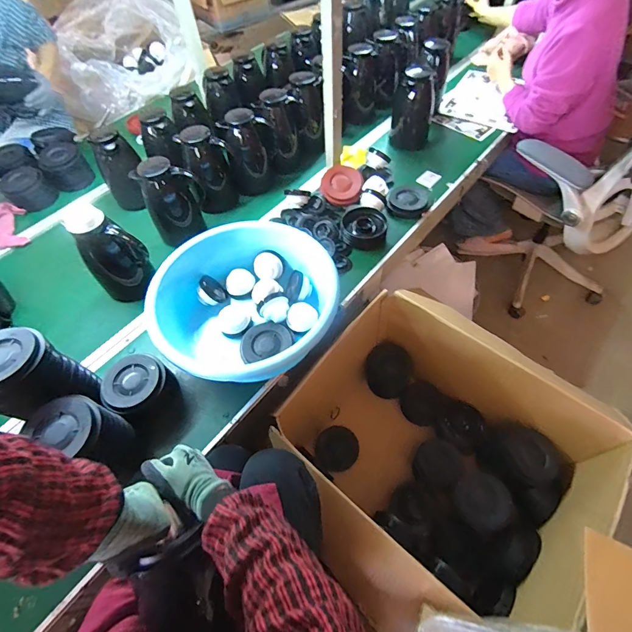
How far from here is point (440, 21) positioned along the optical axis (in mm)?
1200

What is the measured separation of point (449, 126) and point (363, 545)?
121.5 centimetres

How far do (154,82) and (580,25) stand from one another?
4.367ft

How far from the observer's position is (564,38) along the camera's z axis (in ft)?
3.02

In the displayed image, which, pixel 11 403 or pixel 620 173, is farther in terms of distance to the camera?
pixel 620 173

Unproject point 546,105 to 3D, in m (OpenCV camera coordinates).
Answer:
(0.666, -0.609, 1.030)

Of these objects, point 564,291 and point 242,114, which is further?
point 564,291

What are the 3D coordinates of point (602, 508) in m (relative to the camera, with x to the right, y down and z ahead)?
(0.558, 0.375, 0.695)

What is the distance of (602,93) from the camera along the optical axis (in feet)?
3.29

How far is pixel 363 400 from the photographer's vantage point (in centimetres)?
109.7

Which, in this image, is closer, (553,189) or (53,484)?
(53,484)

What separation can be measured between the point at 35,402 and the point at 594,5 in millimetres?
1458

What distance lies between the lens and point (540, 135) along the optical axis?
3.640 feet

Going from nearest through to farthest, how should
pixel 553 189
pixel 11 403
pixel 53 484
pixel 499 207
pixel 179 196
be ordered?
pixel 53 484, pixel 11 403, pixel 179 196, pixel 553 189, pixel 499 207

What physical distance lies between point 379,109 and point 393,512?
1.30 meters

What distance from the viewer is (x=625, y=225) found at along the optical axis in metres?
1.29

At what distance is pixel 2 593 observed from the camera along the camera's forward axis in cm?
55.5

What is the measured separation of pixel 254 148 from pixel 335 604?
1.04m

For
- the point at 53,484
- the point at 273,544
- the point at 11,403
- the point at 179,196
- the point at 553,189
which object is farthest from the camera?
the point at 553,189

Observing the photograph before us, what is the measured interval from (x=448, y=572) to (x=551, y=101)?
50.70 inches

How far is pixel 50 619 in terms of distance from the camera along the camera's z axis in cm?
54.1

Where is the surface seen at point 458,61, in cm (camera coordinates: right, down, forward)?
(54.7, -98.1, 137.3)

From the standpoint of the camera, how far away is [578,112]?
40.57 inches
